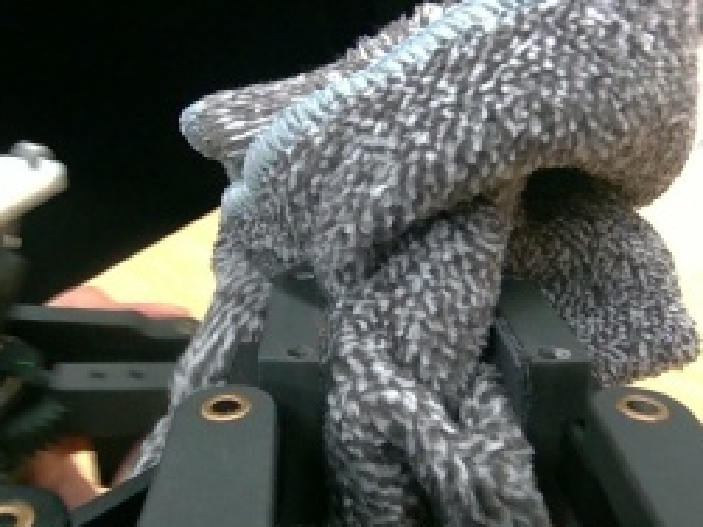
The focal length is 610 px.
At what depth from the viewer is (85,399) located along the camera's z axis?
0.17m

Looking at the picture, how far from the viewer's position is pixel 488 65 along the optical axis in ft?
0.26

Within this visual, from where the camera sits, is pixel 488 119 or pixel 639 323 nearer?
pixel 488 119

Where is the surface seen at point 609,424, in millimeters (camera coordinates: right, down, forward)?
(29, 18, 69)

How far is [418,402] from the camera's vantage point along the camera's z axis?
0.07m

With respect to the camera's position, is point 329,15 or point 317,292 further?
point 329,15

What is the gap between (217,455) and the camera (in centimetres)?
6.2

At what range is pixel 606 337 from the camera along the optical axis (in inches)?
3.97

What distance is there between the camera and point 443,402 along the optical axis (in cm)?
7.9

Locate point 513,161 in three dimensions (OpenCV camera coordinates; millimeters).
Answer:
(21, -13, 80)

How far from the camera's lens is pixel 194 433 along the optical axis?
2.57 inches

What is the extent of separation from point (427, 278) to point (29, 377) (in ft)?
0.44

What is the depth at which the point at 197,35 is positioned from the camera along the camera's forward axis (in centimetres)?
99.4

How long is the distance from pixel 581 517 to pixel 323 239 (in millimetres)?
48

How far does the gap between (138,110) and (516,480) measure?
95.6 cm

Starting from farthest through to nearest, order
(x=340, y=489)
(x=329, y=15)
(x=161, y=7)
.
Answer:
(x=329, y=15) → (x=161, y=7) → (x=340, y=489)

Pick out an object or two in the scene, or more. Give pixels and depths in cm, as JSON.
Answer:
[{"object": "grey cloth", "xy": [485, 192], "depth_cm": 8.4}]

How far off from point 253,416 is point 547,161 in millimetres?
50
